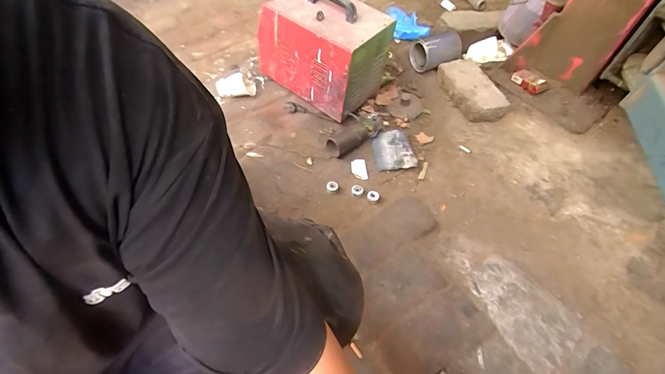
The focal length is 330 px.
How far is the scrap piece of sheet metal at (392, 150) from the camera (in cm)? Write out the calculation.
Opposite edges: (374, 155), (415, 155)
Real span ≈ 12.1 cm
Apparent span = 415 - 374 = 41 px
Depth = focal length × real span / apparent span = 330 × 12.1 / 41 = 97.4 cm
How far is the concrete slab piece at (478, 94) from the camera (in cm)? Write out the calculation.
Opposite edges: (446, 62), (498, 120)
Real span ≈ 24.3 cm
Apparent span = √((498 - 446)² + (120 - 62)²) = 78 px
Depth = focal length × real span / apparent span = 330 × 24.3 / 78 = 102.8 cm
